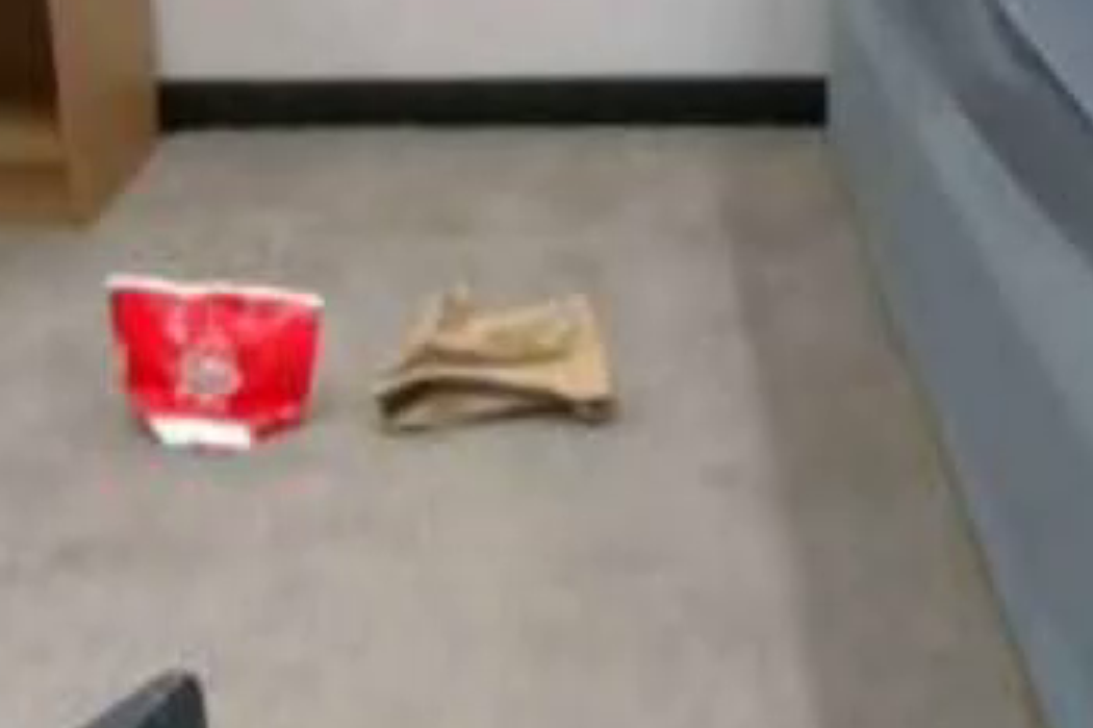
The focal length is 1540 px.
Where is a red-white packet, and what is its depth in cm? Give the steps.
Location: (217, 357)
Endpoints: (119, 359), (312, 375)
Size in pixels = √((312 - 119)² + (375 - 359)²) = 194 px
Physical size ≈ 14.8 cm
Depth = focal length · physical size / size in pixels = 1540 · 14.8 / 194 = 117.5 cm
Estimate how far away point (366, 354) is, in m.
1.317
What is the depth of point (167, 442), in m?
1.178
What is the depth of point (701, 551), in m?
1.051
